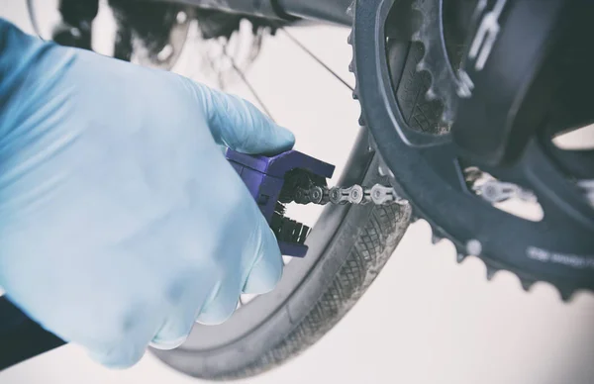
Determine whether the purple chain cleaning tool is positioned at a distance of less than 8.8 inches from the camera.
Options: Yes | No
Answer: No
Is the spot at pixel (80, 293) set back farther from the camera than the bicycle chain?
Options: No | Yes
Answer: No
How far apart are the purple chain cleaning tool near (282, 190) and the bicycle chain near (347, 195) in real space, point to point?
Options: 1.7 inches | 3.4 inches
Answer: 1.7 inches
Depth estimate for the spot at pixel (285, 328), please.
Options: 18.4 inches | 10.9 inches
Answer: 18.4 inches
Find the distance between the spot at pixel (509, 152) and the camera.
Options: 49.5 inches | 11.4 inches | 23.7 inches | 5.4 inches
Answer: 11.4 inches
